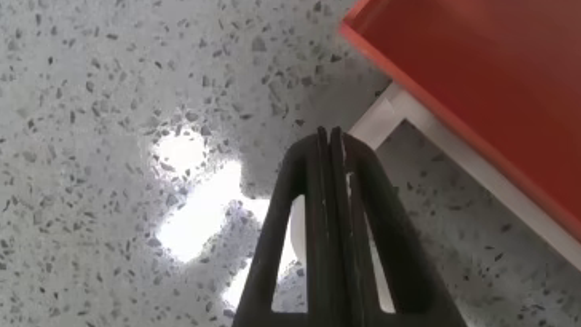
Distance from the surface at (399,47) to the surface at (152,145)?
=> Estimated: 8.8 cm.
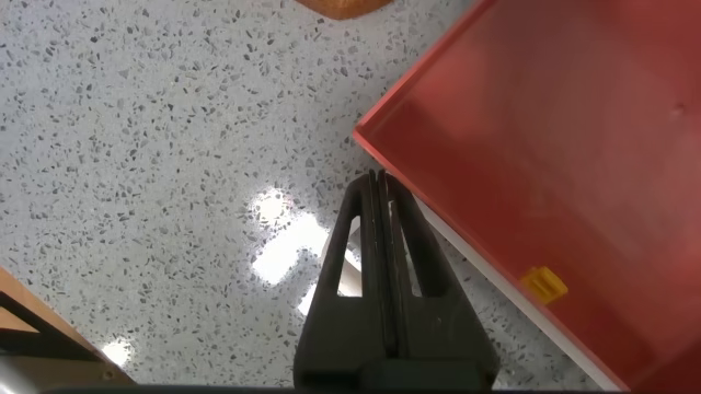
Distance from the red drawer located at (548,175) to the surface at (42,19)?
=> Estimated: 26.2 cm.
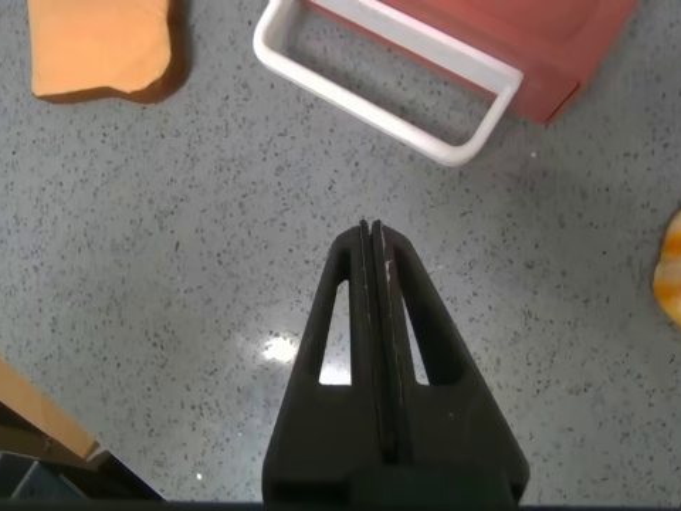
Distance from the surface at (87,189) to the handle located at (388,87)?
=> Estimated: 23.1 cm.
